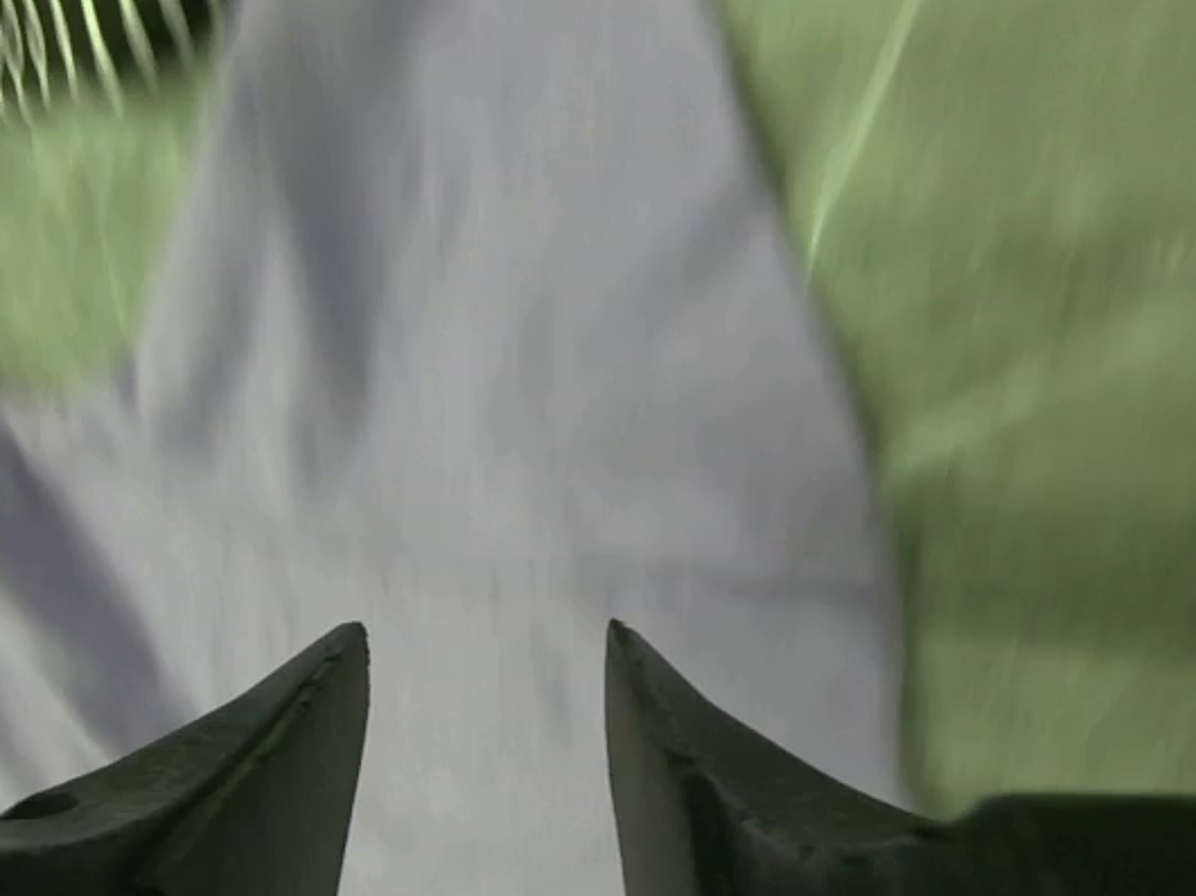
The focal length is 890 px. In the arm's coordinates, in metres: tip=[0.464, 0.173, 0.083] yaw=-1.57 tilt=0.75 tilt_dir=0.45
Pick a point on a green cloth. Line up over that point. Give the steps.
Green cloth: pixel (996, 161)
Where the gripper would land: (600, 557)
Error right in the image ≈ 0.075 m
Error up in the image ≈ 0.082 m
Image right, in the arm's axes = (cos(yaw), sin(yaw)) = (cos(-1.57), sin(-1.57)) = (0.001, -1.000)
Image up, in the arm's axes = (-sin(yaw), cos(yaw)) = (1.000, 0.001)
Move = error right × image right + error up × image up = 0.075 × (0.001, -1.000) + 0.082 × (1.000, 0.001) = (0.082, -0.075) m
New position = tip + move = (0.464, 0.173) + (0.082, -0.075) = (0.546, 0.098) m
Length of the move = √(0.082² + (-0.075)²) = 0.111 m
Lined up already (within 0.02 m)? 0.111 ≥ 0.02, so no
